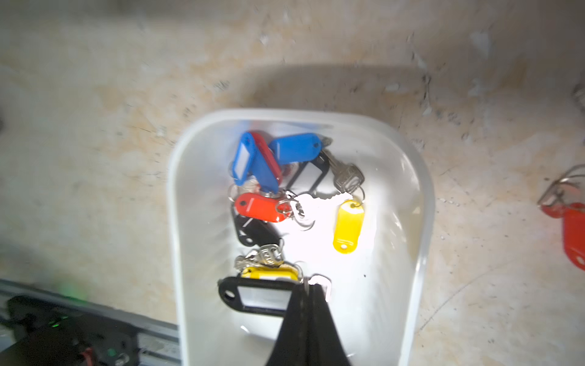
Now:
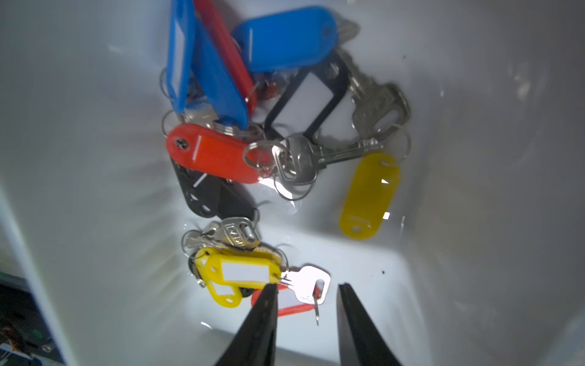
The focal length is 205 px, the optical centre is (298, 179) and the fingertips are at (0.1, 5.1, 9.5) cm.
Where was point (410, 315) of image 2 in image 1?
[382, 302]
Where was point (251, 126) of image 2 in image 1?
[279, 191]
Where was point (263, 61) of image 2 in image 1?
[285, 159]
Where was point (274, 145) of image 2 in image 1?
[292, 200]
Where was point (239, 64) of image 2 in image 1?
[273, 161]
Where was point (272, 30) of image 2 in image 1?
[289, 143]
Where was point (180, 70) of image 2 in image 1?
[243, 166]
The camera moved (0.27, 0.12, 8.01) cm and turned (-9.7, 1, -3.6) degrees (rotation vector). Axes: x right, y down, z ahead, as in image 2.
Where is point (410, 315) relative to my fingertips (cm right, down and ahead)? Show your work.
In image 1: (382, 302)
Lens distortion: small
With the camera's turn undone = (382, 302) rotated by (9.7, -1, 3.6) degrees = (365, 263)
Disparity in y = 263 - 315 = -52 px
Pixels from centre = 263 - 179 = 84 px
Depth = (focal length × move down - pixels from centre × move ahead) / disparity = (205 × 0.12 - 84 × 8.01) / (-52) = (24.6 - 672.84) / (-52) = -648.24 / (-52) = 12.5 cm
Right of the camera ≈ 6.8 cm
Down from the camera ≈ 7.8 cm
From the fingertips = (right, down, depth) - fingertips = (6.8, 7.8, 12.5) - (0.1, 5.1, 9.5) = (6.7, 2.7, 3.0) cm
Between the fingers? no
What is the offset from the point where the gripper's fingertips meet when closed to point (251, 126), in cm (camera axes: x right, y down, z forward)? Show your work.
In image 1: (279, 191)
Lens distortion: small, but non-square pixels can throw off triangulation
Depth by eye ≈ 9.6 cm
Right of the camera ≈ -2.2 cm
Down from the camera ≈ -2.3 cm
From the fingertips = (right, down, depth) - fingertips = (-2.2, -2.3, 9.6) - (0.1, 5.1, 9.5) = (-2.3, -7.4, 0.1) cm
Between the fingers? no
